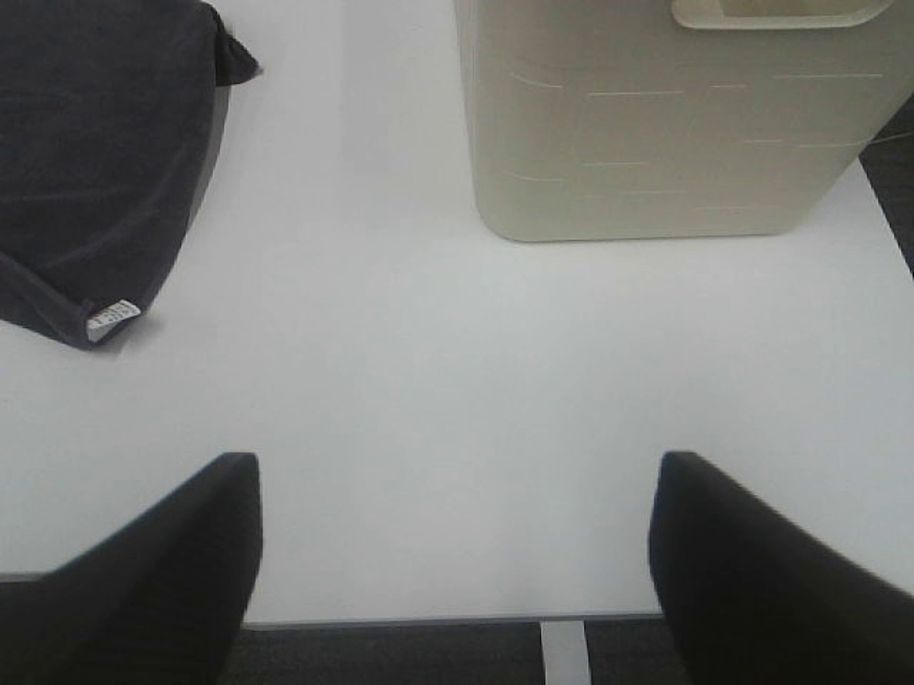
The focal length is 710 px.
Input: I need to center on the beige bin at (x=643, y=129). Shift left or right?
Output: right
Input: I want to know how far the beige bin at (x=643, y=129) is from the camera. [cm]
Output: 36.0 centimeters
